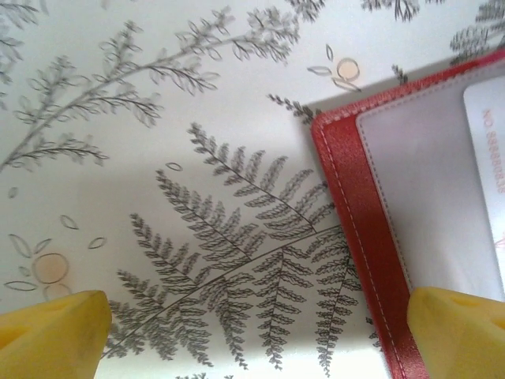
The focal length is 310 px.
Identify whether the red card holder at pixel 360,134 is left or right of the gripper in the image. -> right
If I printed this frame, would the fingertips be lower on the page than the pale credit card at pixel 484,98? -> yes
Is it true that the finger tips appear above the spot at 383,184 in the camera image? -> no
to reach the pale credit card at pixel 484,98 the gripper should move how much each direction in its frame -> right: 76 millimeters, then up: 55 millimeters, then forward: 38 millimeters
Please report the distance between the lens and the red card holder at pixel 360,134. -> about 103 millimeters
